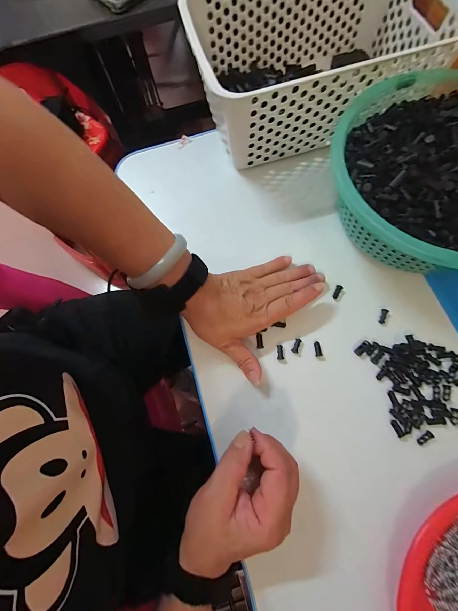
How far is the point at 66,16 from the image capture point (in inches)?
13.71

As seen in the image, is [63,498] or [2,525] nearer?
[2,525]

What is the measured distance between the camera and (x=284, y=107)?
12.13 inches

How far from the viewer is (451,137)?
0.994ft

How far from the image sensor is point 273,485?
0.209 metres

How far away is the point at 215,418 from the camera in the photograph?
29.3 cm

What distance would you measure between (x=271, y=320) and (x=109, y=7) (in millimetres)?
447

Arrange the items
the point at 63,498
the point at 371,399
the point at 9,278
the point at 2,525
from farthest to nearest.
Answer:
1. the point at 9,278
2. the point at 371,399
3. the point at 63,498
4. the point at 2,525

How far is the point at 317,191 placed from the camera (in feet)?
1.243

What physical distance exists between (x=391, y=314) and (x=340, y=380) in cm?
9.8

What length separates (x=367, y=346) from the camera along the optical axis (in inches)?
11.80

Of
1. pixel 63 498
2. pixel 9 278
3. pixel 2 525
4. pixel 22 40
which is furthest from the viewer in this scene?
pixel 9 278

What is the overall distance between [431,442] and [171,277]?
0.996 ft

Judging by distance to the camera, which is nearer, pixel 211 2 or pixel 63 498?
pixel 63 498

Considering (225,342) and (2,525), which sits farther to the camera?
(225,342)

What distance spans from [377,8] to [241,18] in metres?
0.213

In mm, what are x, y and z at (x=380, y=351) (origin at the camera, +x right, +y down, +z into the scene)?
(166, 50, 302)

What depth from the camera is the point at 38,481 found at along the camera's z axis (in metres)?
0.203

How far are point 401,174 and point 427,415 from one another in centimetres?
24.3

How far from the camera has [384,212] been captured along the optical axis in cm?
26.9

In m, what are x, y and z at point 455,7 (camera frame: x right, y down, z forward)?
(0.266, -0.350, 0.323)

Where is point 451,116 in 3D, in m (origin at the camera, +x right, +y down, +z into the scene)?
(0.247, -0.210, 0.306)

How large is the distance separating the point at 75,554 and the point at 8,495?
8.4 cm
